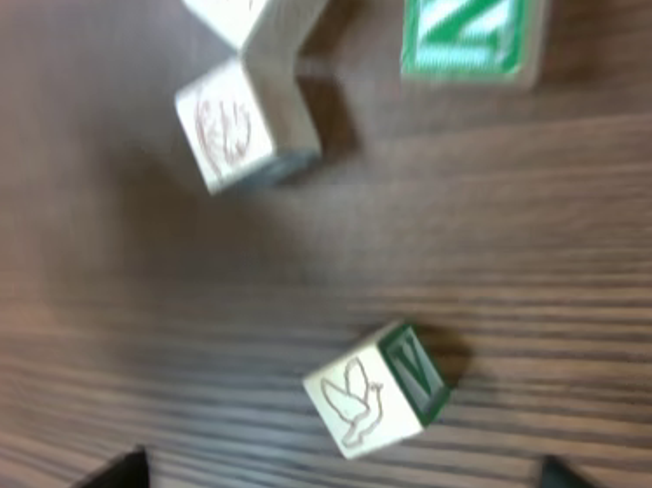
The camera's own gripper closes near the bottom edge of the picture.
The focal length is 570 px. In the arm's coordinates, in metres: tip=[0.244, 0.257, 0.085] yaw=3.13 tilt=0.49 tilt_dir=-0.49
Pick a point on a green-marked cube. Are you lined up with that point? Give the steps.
Green-marked cube: at (476, 2)
Going straight down, the gripper lands at: (472, 327)
Offset right in the picture ~ 0.004 m
Offset up in the picture ~ 0.089 m
Picture right, in the arm's axes = (cos(yaw), sin(yaw)) = (cos(3.13), sin(3.13)) = (-1.000, 0.012)
Picture up, in the arm's axes = (-sin(yaw), cos(yaw)) = (-0.012, -1.000)
Move = offset right * picture right + offset up * picture up = 0.004 * (-1.000, 0.012) + 0.089 * (-0.012, -1.000) = (-0.005, -0.089) m
Goal = tip + move = (0.244, 0.257) + (-0.005, -0.089) = (0.239, 0.168) m
Distance to move = sqrt((-0.005)**2 + (-0.089)**2) = 0.089 m
Lined up (within 0.02 m)? 0.089 >= 0.02, so no
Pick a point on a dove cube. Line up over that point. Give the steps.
Dove cube: at (379, 391)
Going straight down, the gripper lands at: (472, 327)
Offset right in the picture ~ -0.020 m
Offset up in the picture ~ -0.014 m
Picture right, in the arm's axes = (cos(yaw), sin(yaw)) = (cos(3.13), sin(3.13)) = (-1.000, 0.012)
Picture up, in the arm's axes = (-sin(yaw), cos(yaw)) = (-0.012, -1.000)
Move = offset right * picture right + offset up * picture up = -0.020 * (-1.000, 0.012) + (-0.014) * (-0.012, -1.000) = (0.020, 0.014) m
Goal = tip + move = (0.244, 0.257) + (0.020, 0.014) = (0.264, 0.271) m
Distance to move = sqrt(0.020**2 + 0.014**2) = 0.024 m
Lined up before moving (within 0.02 m)? 0.024 >= 0.02, so no
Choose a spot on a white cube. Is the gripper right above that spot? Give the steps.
White cube: at (260, 2)
Going straight down, the gripper lands at: (472, 327)
Offset right in the picture ~ -0.056 m
Offset up in the picture ~ 0.094 m
Picture right, in the arm's axes = (cos(yaw), sin(yaw)) = (cos(3.13), sin(3.13)) = (-1.000, 0.012)
Picture up, in the arm's axes = (-sin(yaw), cos(yaw)) = (-0.012, -1.000)
Move = offset right * picture right + offset up * picture up = -0.056 * (-1.000, 0.012) + 0.094 * (-0.012, -1.000) = (0.055, -0.095) m
Goal = tip + move = (0.244, 0.257) + (0.055, -0.095) = (0.299, 0.162) m
Distance to move = sqrt(0.055**2 + (-0.095)**2) = 0.110 m
Lined up (within 0.02 m)? 0.110 >= 0.02, so no
